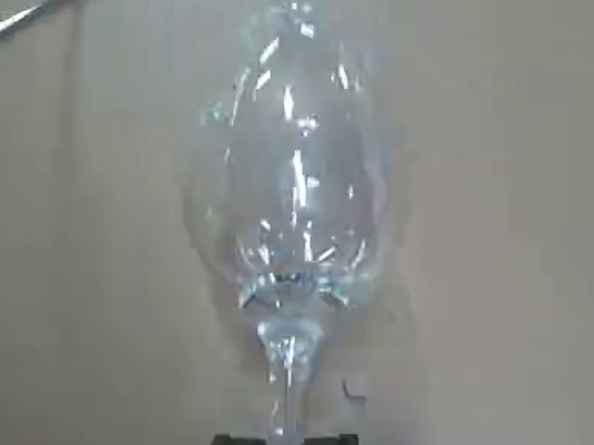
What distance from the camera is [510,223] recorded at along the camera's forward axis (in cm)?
26.5

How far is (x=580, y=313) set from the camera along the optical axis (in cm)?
23.9

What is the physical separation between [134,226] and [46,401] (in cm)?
8.6

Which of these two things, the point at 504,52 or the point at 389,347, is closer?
the point at 389,347

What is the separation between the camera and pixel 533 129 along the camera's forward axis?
29.3 centimetres

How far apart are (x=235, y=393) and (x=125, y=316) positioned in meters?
0.061

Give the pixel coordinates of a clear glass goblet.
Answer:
[289,220]

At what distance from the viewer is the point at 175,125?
31.3cm

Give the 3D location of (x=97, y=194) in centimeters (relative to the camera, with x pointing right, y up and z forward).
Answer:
(-9.6, 1.3, 29.3)

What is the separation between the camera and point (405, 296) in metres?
0.250

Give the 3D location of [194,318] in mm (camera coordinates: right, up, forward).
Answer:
(-44, -41, 253)

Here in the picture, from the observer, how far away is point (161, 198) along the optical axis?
289 mm

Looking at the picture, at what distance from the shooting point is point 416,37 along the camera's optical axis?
333 mm

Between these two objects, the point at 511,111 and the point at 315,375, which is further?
the point at 511,111

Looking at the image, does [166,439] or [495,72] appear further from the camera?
[495,72]

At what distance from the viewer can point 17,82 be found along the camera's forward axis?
13.33 inches

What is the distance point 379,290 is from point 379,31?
0.523 feet

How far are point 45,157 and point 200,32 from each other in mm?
111
